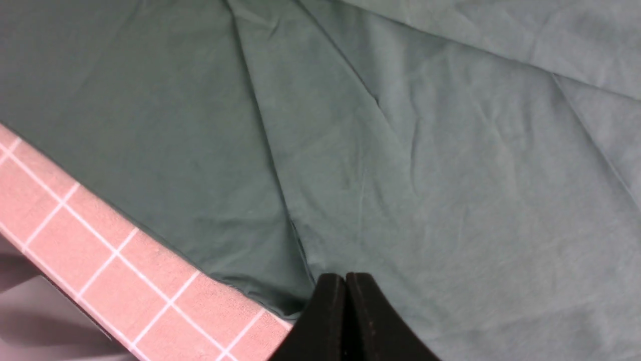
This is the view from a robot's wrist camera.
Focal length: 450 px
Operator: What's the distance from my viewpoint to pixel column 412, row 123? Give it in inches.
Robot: 11.2
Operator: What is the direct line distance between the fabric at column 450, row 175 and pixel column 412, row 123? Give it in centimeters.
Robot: 4.1
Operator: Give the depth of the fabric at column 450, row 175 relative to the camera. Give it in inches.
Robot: 11.3
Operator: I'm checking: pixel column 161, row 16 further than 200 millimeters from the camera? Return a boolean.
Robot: true
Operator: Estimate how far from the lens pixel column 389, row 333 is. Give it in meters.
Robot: 0.084
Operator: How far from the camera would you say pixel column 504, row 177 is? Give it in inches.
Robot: 11.2
